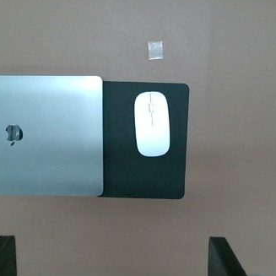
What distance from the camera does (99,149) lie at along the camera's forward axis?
1.871 ft

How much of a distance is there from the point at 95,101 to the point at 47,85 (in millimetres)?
84

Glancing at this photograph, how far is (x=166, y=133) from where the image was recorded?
0.574m

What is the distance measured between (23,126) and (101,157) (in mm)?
146

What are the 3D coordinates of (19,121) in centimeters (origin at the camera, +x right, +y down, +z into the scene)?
(-20.4, -2.8, 55.9)

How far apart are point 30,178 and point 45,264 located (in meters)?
0.171

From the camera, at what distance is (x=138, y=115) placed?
56.8cm

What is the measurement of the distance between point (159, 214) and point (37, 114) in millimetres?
279

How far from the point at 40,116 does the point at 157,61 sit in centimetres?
22.1

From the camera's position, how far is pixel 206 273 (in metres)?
0.623

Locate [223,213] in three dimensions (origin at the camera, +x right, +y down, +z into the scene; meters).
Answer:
(0.155, 0.136, 0.603)

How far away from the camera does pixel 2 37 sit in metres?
0.546

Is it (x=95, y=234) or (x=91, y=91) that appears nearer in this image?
(x=91, y=91)

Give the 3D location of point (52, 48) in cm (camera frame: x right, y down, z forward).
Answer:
(-14.6, -15.3, 55.0)

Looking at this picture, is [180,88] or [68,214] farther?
[68,214]

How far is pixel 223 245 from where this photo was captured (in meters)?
0.140

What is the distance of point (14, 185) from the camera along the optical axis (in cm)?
58.0

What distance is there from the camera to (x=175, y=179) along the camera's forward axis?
0.590 metres

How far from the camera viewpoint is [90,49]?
1.807 feet

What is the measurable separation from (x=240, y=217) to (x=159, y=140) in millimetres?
207
